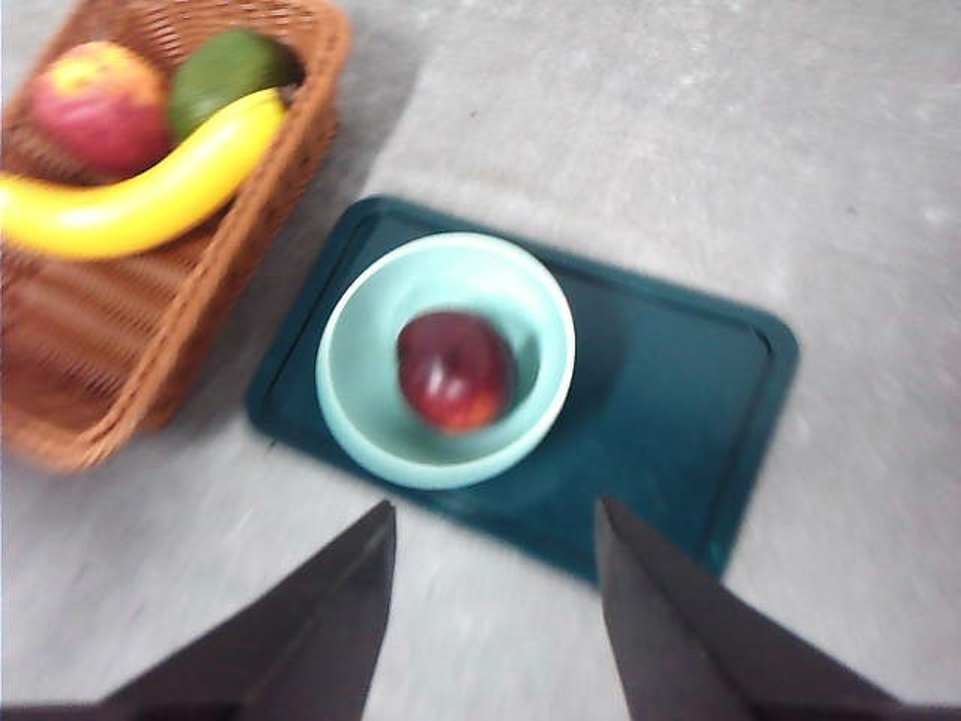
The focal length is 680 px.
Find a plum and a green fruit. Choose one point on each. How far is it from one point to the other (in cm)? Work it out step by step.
Plum: at (454, 371), depth ≈ 30.8 cm
Green fruit: at (227, 72), depth ≈ 37.7 cm
Gap in the image plane ≈ 20.9 cm
Depth gap = 37.7 − 30.8 = 6.9 cm
Straight-line distance = √(gap in the image plane² + depth gap²) = √(20.9² + 6.9²) = 22.0 cm
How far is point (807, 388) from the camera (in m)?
0.338
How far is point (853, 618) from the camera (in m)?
0.302
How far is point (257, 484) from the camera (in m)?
0.370
